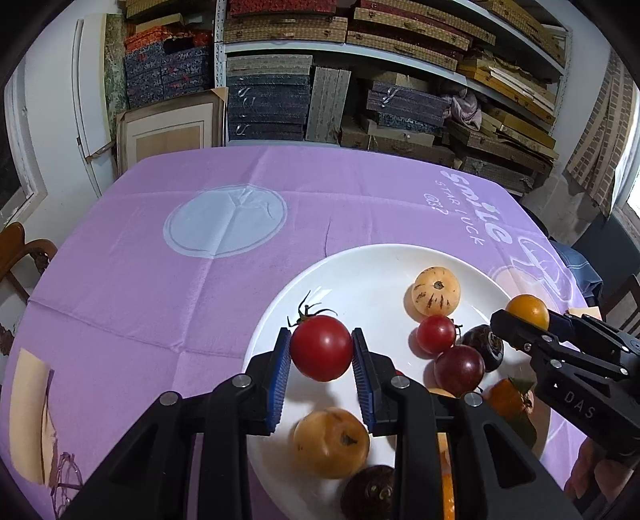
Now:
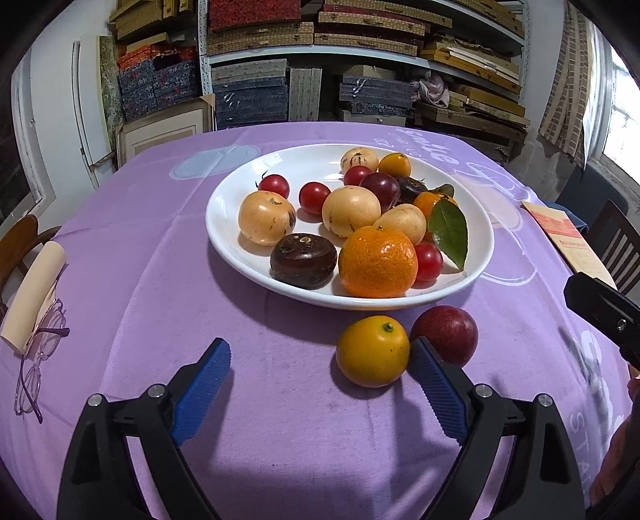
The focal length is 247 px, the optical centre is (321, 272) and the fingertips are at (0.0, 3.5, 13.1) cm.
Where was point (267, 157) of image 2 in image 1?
[315, 271]
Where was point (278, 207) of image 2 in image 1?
[351, 448]
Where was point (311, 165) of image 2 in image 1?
[368, 284]
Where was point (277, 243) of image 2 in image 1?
[346, 484]
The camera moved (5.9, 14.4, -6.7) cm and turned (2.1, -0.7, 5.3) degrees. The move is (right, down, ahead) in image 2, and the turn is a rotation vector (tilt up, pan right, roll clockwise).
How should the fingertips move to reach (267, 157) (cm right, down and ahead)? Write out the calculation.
In image 1: (315, 271)
Lens distortion: too large to triangulate
Estimated depth ≈ 26.0 cm
Right of the camera ≈ -6.4 cm
Down from the camera ≈ -13.5 cm
Offset = (right, down, depth) - fingertips = (-6.4, -13.5, 26.0) - (0.0, 3.5, 13.1) = (-6.4, -17.0, 12.9) cm
Is that point where the fingertips would close? no
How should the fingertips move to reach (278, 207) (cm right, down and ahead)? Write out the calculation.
In image 1: (351, 448)
Lens distortion: too large to triangulate
Estimated depth ≈ 16.9 cm
Right of the camera ≈ -3.1 cm
Down from the camera ≈ -4.7 cm
Offset = (right, down, depth) - fingertips = (-3.1, -4.7, 16.9) - (0.0, 3.5, 13.1) = (-3.1, -8.2, 3.8) cm
Is that point where the fingertips would close? no
